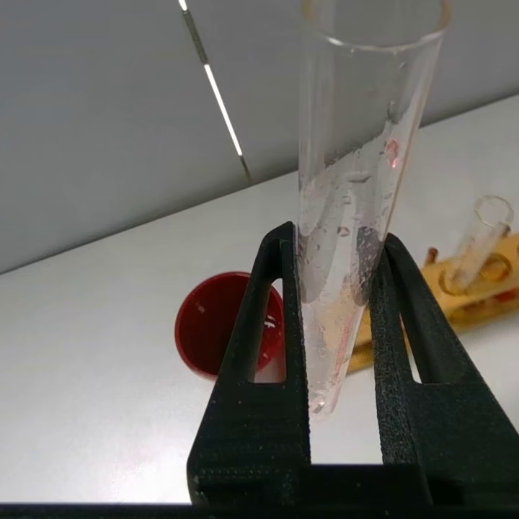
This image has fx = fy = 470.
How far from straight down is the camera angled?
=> 29°
